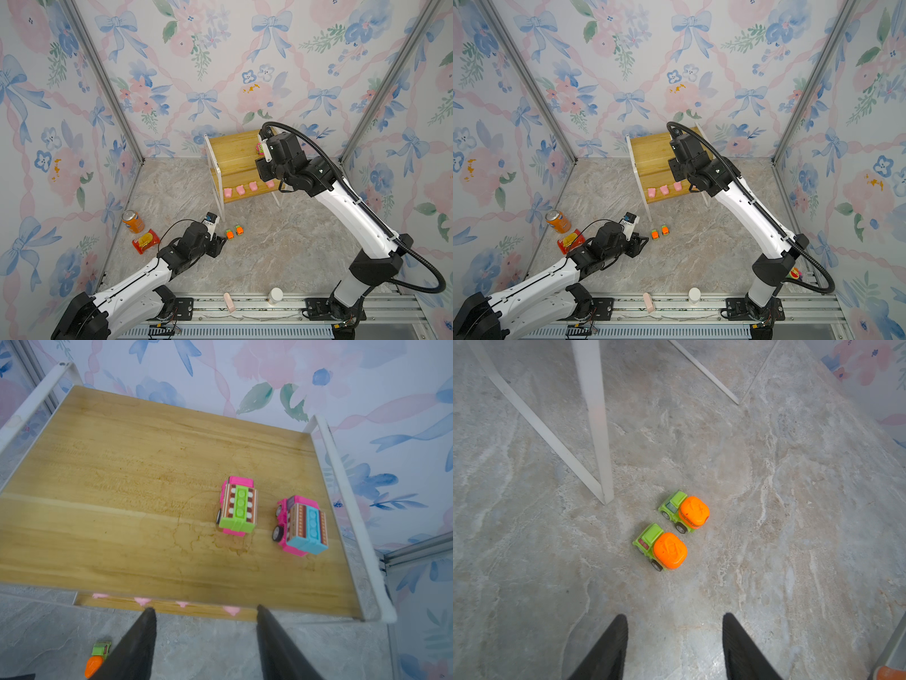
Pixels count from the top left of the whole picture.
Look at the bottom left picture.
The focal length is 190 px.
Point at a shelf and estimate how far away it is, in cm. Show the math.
Location: (125, 487)
Endpoints: (9, 481), (343, 548)
Span in pixels = √((343 − 9)² + (548 − 481)²) = 341 px
Physical span ≈ 29.0 cm
Depth = focal length × physical span ÷ span in pixels = 190 × 29.0 ÷ 341 = 16.2 cm
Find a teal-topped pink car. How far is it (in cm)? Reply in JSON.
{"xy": [303, 525], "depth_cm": 13.8}
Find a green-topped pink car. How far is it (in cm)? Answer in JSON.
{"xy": [239, 504], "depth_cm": 13.7}
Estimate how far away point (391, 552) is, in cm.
59.4
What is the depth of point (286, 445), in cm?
22.8
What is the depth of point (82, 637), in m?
0.378
